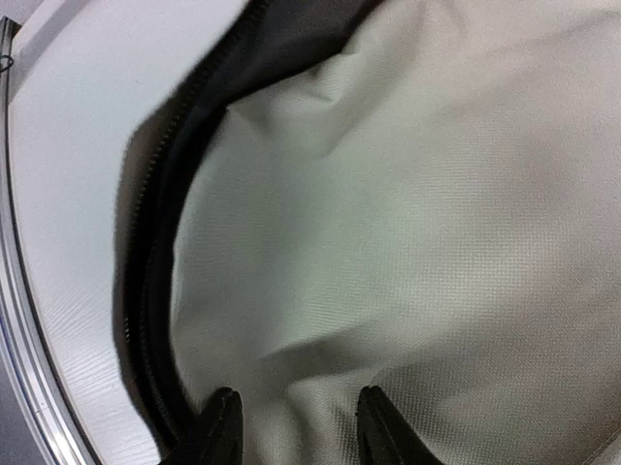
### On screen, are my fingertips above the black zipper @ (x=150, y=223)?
No.

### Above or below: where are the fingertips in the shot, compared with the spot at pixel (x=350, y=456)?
In the shot, the fingertips are above the spot at pixel (x=350, y=456).

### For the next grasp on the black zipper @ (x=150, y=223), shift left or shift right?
Left, I think.

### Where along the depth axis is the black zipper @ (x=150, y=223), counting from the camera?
Approximately 0.216 m.

